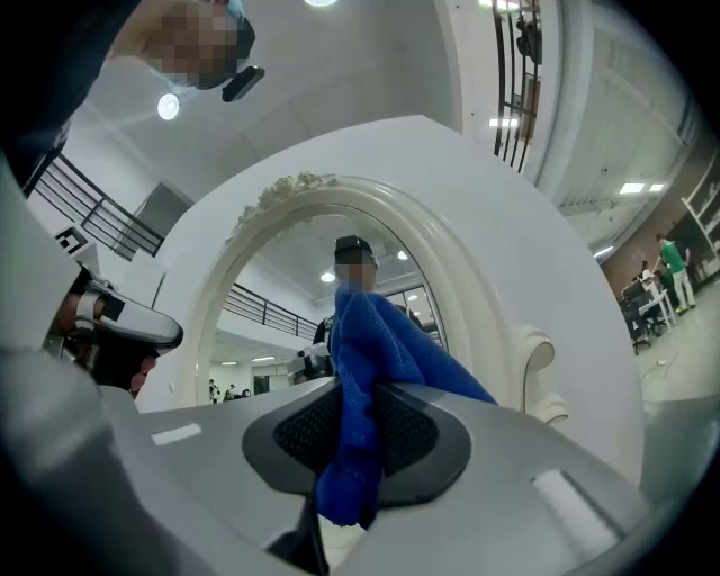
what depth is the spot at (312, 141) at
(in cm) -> 68.0 centimeters
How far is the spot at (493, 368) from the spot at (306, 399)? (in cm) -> 13.5 centimeters
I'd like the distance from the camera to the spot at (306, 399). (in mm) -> 71 millimeters
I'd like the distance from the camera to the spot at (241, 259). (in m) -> 0.377 meters
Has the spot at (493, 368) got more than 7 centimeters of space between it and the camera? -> yep
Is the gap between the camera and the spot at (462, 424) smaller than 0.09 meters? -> yep
